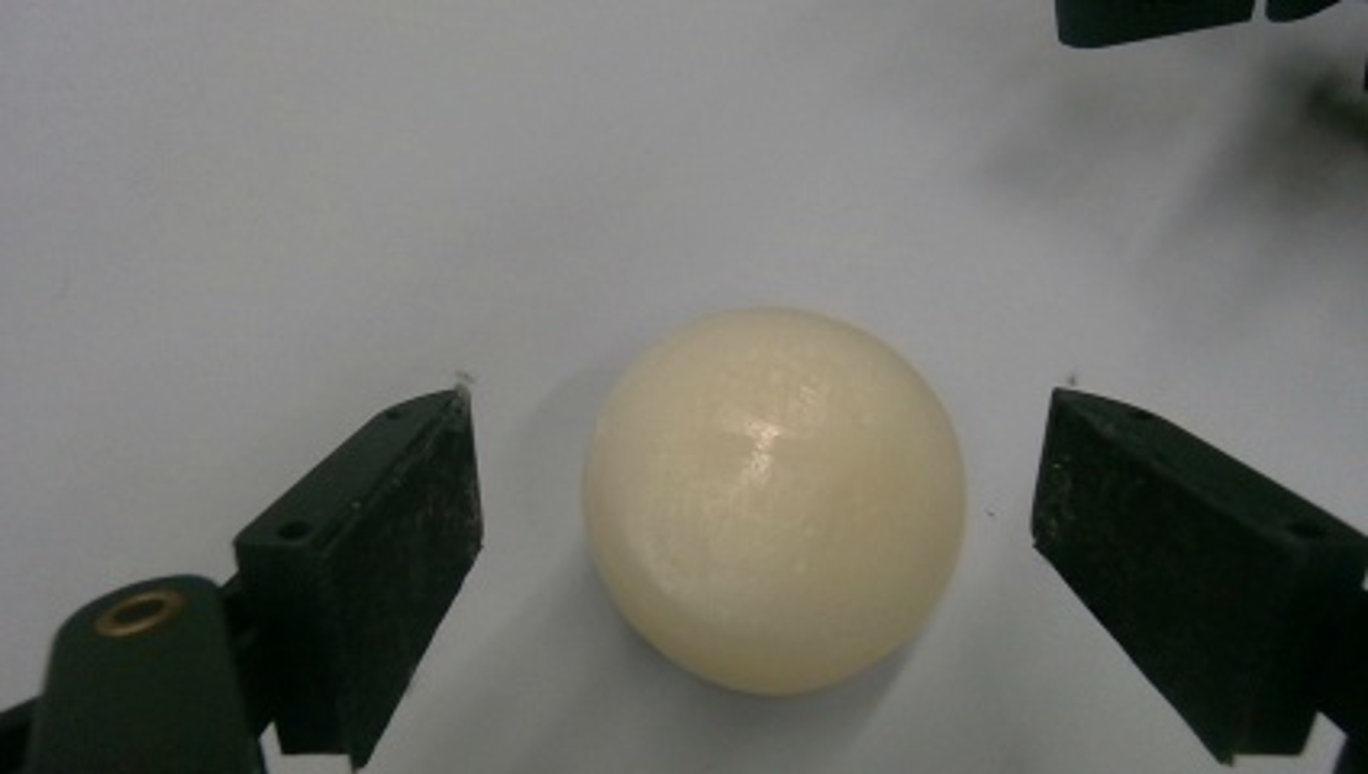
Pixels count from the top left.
| the round cream soap bar @ <775, 469> width across | 6.3 centimetres. |
